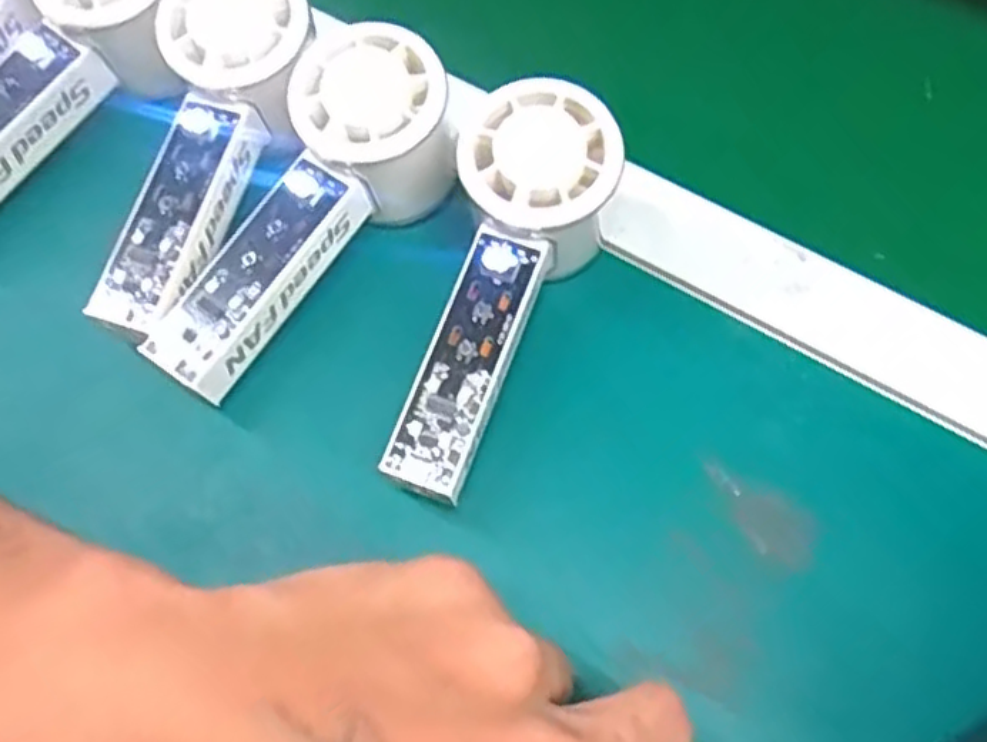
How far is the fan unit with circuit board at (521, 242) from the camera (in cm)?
32.1
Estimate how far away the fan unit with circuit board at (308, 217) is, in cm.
33.4
